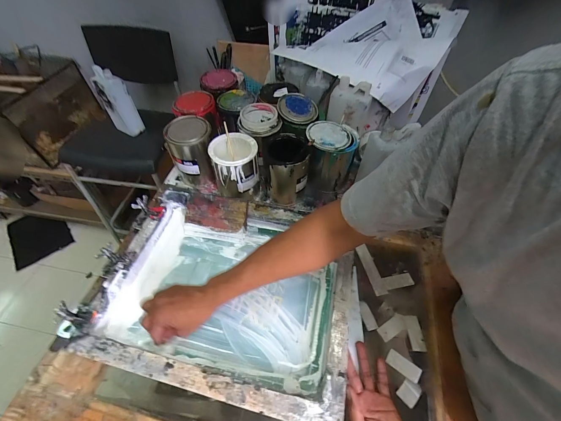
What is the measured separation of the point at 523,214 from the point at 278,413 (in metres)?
0.376

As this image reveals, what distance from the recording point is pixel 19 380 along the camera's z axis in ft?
3.934

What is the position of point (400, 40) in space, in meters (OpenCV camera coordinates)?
(0.320, -0.454, 0.695)

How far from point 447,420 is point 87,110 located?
1815 millimetres

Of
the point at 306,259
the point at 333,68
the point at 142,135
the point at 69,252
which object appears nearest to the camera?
the point at 306,259

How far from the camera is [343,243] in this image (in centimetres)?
38.5

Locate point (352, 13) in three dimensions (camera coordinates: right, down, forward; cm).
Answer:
(19.8, -54.3, 71.8)

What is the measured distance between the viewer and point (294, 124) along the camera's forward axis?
0.634 metres

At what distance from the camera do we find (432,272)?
1.894 ft

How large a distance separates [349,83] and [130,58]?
96.7 centimetres

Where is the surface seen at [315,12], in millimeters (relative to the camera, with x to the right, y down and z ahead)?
(100, -557, 734)

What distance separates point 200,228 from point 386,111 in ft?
1.833

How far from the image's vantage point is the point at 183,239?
1.947 ft

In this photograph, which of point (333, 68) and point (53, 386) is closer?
point (53, 386)

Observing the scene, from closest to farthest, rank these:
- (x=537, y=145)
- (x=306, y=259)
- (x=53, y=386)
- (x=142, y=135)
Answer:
(x=537, y=145) → (x=306, y=259) → (x=53, y=386) → (x=142, y=135)

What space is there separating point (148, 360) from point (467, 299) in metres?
0.464

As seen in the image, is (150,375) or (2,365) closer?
(150,375)

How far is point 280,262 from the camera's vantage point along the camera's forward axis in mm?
397

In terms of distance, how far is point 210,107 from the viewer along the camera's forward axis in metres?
0.656

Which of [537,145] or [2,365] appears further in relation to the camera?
[2,365]

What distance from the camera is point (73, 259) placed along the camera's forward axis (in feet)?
4.830

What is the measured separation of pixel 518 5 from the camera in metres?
0.720

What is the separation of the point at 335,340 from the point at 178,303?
0.838 ft
